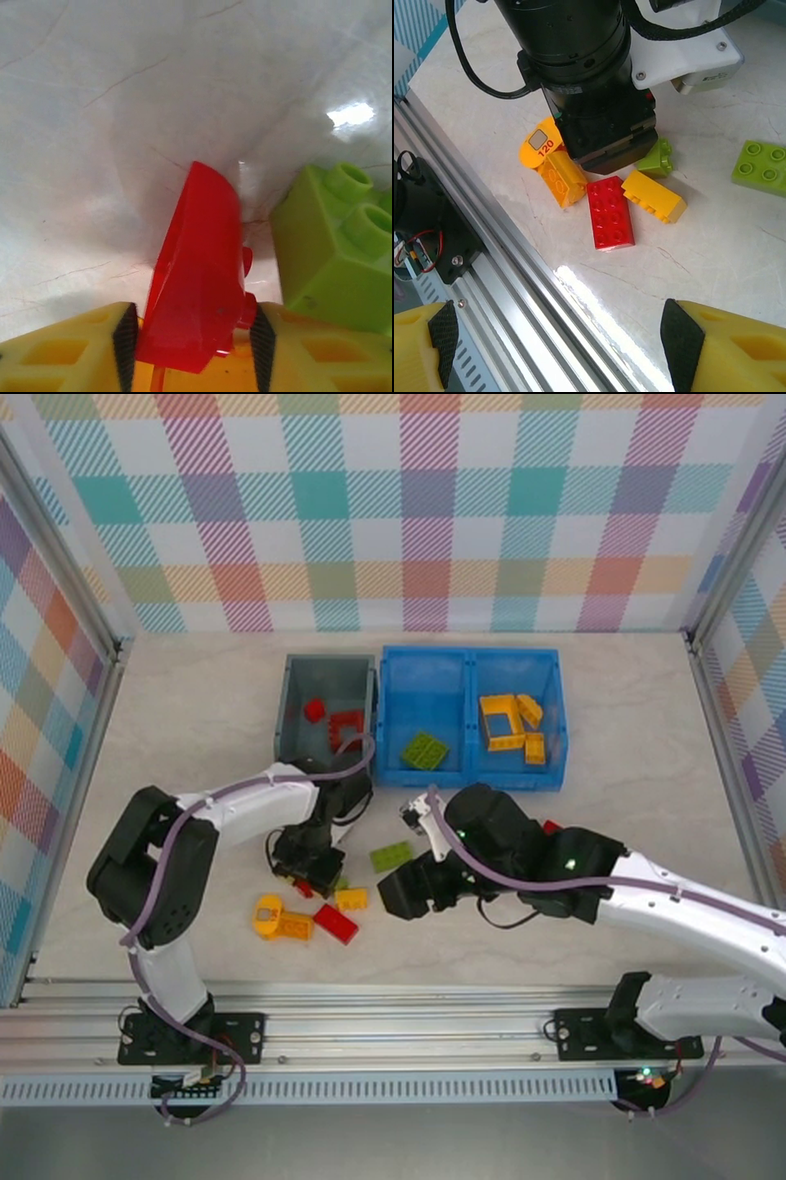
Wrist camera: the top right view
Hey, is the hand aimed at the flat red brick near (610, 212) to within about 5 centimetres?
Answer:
No
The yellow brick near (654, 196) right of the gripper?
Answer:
Yes
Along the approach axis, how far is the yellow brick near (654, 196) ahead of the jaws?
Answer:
It's 16.6 centimetres.
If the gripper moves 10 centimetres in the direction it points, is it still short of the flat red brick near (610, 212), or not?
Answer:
Yes
